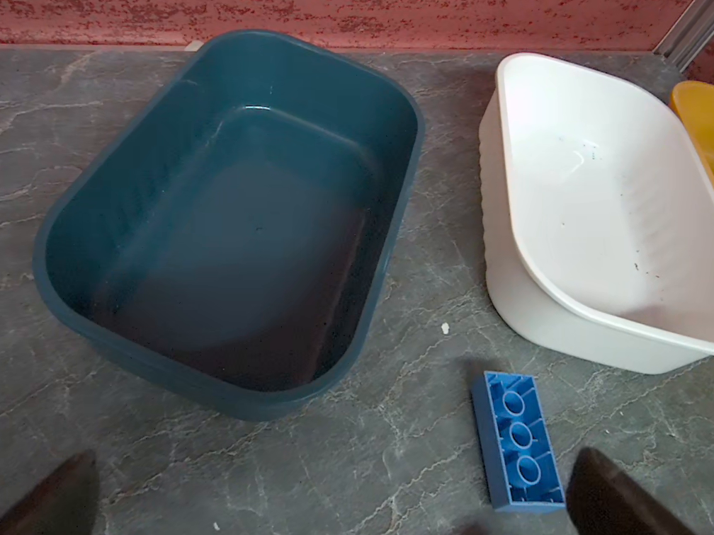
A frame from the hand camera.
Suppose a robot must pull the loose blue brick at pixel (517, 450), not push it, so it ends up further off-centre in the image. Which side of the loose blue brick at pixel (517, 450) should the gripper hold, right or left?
right

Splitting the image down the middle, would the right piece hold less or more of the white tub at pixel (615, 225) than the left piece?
more

